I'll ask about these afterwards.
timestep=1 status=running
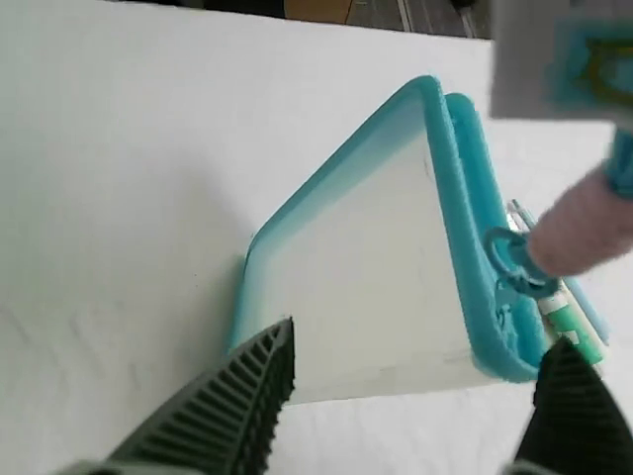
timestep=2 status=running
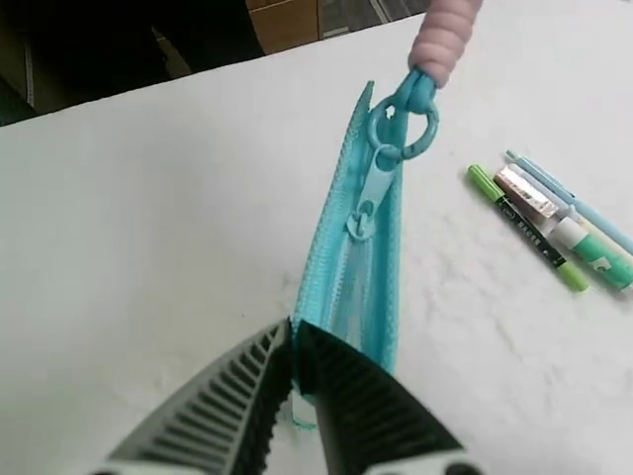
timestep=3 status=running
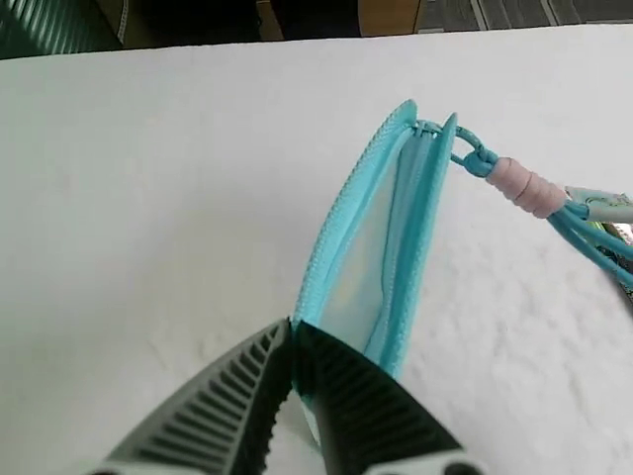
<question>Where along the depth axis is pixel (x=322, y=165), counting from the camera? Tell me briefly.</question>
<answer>Depth: 37.9cm.</answer>
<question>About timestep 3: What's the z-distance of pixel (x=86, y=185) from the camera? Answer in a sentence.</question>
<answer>I'd estimate 38.7cm.</answer>
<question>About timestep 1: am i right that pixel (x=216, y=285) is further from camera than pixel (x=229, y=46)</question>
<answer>no</answer>
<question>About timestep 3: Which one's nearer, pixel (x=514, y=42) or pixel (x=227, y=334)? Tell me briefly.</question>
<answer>Pixel (x=227, y=334), it seems.</answer>
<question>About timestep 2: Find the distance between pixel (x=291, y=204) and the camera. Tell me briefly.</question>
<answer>About 40.0cm from the camera.</answer>
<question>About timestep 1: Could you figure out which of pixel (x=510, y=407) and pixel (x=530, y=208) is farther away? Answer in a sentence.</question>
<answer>The farther one is pixel (x=530, y=208).</answer>
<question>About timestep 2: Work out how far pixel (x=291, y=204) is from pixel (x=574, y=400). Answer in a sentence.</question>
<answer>The distance is about 26.3cm.</answer>
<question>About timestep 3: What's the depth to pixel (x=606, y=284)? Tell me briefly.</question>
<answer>About 32.6cm from the camera.</answer>
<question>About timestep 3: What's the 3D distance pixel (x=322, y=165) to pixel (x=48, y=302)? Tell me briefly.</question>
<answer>Roughly 24.4cm in a straight line.</answer>
